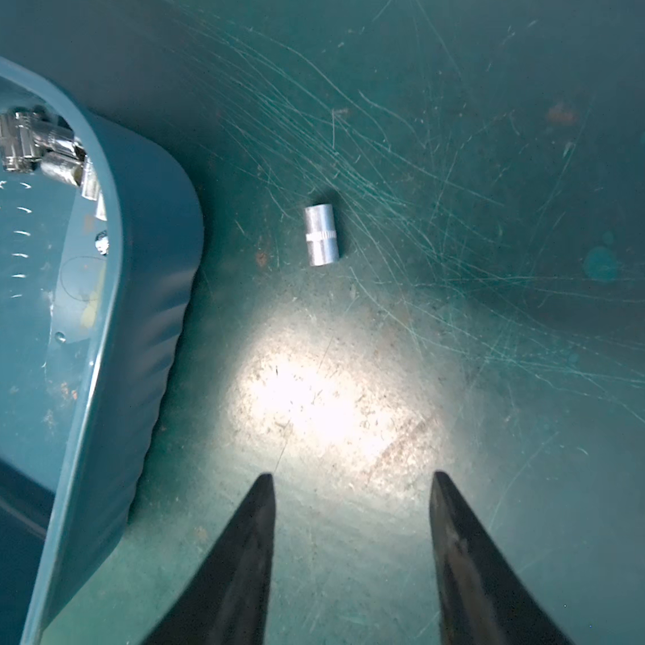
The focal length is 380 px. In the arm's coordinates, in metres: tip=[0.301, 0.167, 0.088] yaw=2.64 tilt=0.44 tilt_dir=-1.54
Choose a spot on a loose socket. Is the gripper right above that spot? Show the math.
Loose socket: at (321, 242)
Where the gripper would land: (383, 401)
Offset right in the picture ≈ -0.025 m
Offset up in the picture ≈ 0.065 m
Picture right, in the arm's axes = (cos(yaw), sin(yaw)) = (cos(2.64), sin(2.64)) = (-0.877, 0.481)
Picture up, in the arm's axes = (-sin(yaw), cos(yaw)) = (-0.481, -0.877)
Move = offset right · picture right + offset up · picture up = -0.025 · (-0.877, 0.481) + 0.065 · (-0.481, -0.877) = (-0.009, -0.069) m
Target = tip + move = (0.301, 0.167) + (-0.009, -0.069) = (0.292, 0.098) m
Distance to move = √((-0.009)² + (-0.069)²) = 0.070 m
Lined up (within 0.02 m)? 0.070 ≥ 0.02, so no
